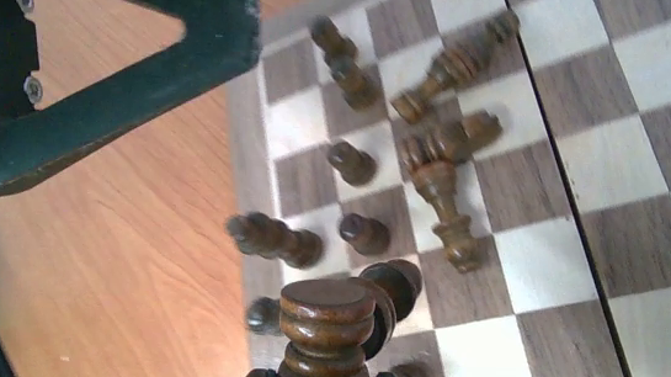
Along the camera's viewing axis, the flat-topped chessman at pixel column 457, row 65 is 189 millimeters out.
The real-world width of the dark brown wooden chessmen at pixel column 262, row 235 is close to 15 millimeters.
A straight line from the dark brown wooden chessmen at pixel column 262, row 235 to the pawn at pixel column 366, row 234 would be 39 millimeters long.
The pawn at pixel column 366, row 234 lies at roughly 183 millimeters from the camera.
